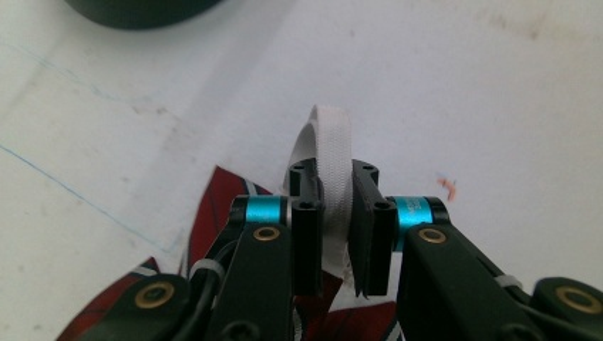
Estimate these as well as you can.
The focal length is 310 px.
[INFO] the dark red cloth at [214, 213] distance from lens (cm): 15.4
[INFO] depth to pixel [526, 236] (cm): 13.7
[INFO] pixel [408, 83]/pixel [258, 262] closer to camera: pixel [258, 262]
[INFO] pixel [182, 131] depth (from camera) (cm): 16.8
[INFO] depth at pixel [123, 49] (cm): 18.5
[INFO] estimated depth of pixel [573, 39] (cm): 15.5
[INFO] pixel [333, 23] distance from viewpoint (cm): 17.3
